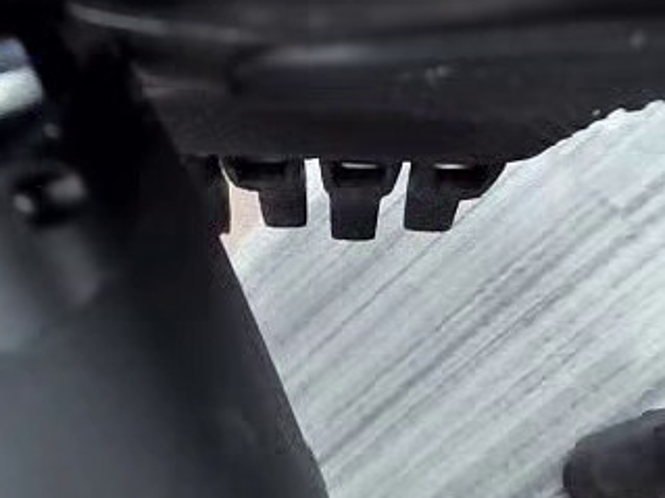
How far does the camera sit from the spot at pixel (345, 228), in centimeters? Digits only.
15.7
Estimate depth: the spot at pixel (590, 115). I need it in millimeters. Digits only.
83
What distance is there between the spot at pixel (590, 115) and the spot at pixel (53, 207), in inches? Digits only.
2.6
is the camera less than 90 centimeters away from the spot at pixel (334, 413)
Yes
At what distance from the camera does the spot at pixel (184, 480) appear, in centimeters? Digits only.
6.3
